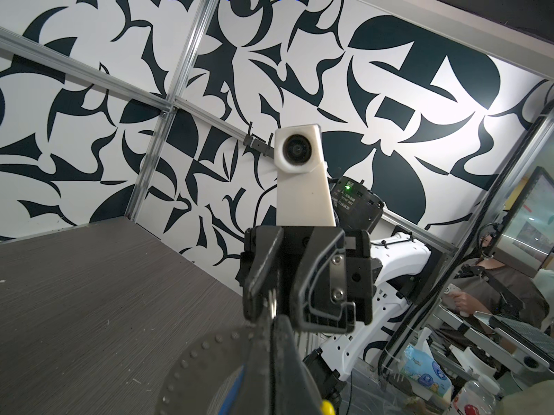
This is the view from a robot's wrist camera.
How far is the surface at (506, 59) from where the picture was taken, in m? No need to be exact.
0.62
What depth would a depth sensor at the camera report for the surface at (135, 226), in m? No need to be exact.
0.83
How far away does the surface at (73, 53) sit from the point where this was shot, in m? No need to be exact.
0.49
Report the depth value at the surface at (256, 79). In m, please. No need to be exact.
0.76
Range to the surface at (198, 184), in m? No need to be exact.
0.85
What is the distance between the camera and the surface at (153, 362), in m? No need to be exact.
0.47
